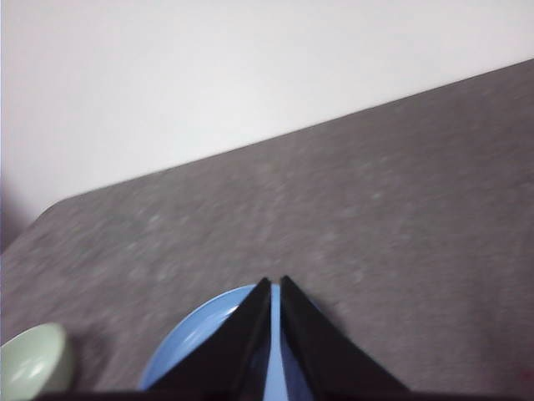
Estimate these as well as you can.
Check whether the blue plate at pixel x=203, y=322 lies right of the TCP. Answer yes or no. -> No.
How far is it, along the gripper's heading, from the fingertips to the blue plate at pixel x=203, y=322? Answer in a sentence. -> For the fingertips to be even with the blue plate at pixel x=203, y=322, the arm must advance 23.9 centimeters.
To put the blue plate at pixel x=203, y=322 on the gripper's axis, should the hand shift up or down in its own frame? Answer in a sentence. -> In the gripper's own frame, the vertical direction toward the blue plate at pixel x=203, y=322 is down.
